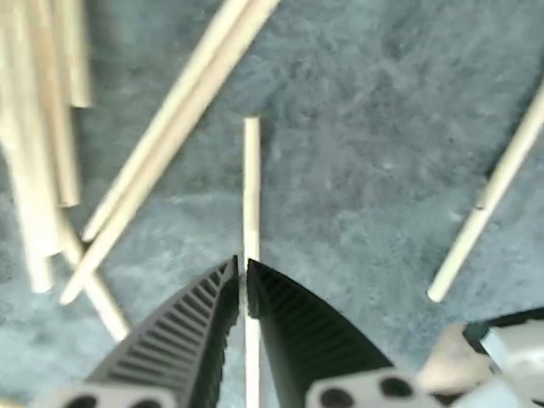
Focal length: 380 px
Operator: The surface at (421, 273) is how far from the camera (millimetres)? Return JSON.
Robot: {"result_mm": 153}
Operator: How far does the camera sit from the surface at (325, 58) (millimetres)? Return JSON.
Robot: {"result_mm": 116}
Operator: How far back from the lens is the surface at (231, 316) (millimetres)? Return JSON.
Robot: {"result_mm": 116}
Operator: Can you tell me which is farther away, the surface at (405, 341) or the surface at (262, 99)? Return JSON.
Robot: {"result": "surface at (405, 341)"}
